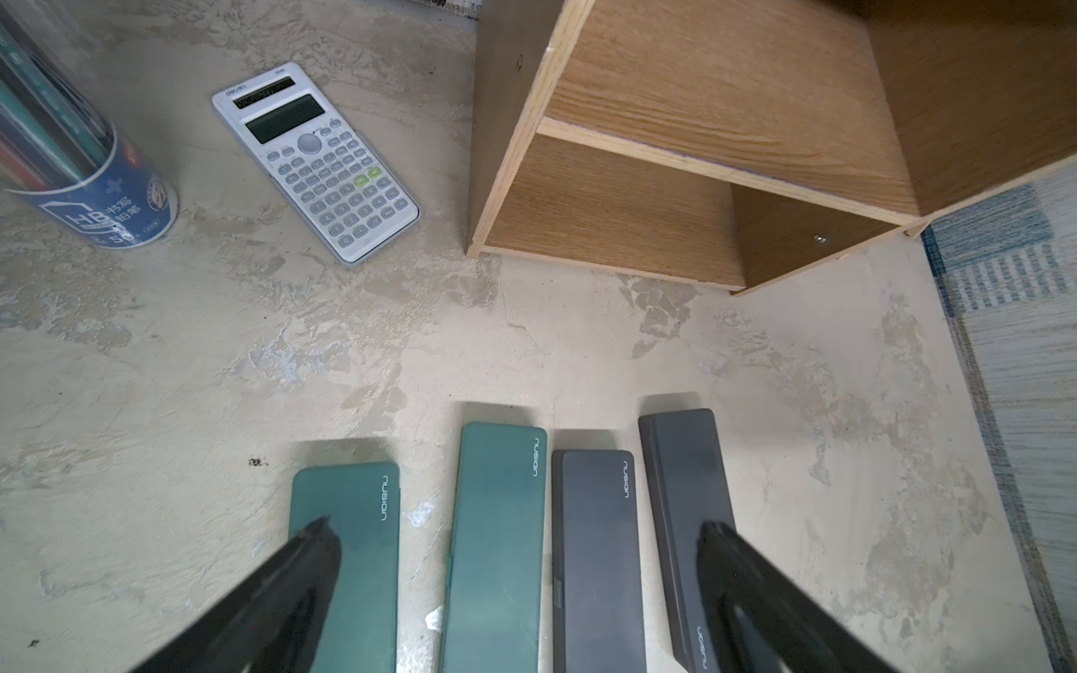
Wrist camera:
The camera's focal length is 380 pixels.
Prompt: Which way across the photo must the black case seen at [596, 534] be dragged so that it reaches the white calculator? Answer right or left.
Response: left

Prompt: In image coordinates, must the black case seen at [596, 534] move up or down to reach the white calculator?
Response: up

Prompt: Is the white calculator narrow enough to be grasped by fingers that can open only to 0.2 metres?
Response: yes

